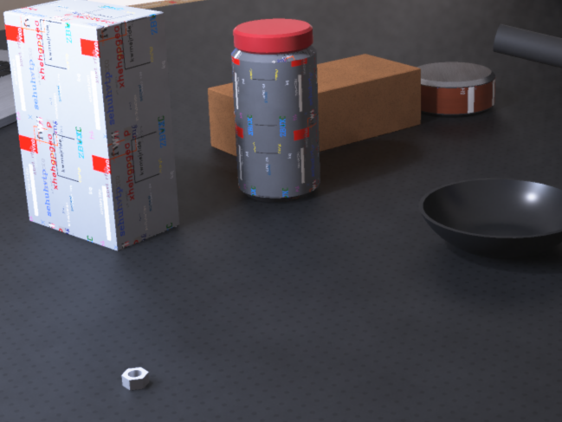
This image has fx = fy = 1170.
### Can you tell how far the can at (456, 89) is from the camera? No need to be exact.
Approx. 1092 mm

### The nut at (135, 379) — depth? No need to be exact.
Approx. 644 mm

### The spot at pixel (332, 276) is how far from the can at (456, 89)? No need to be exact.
Approx. 376 mm

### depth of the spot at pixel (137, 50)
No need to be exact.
Approx. 805 mm

